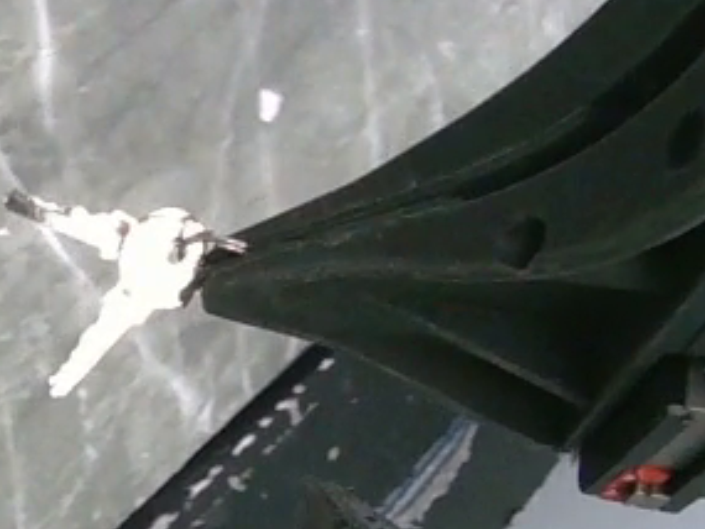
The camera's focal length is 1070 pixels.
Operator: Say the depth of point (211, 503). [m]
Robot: 0.314m
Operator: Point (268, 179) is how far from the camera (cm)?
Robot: 33.2cm
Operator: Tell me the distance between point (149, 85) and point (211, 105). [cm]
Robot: 2.3cm
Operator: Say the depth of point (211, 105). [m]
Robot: 0.313m
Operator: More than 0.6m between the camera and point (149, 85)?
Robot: Nope
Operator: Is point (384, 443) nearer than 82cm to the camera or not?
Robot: Yep
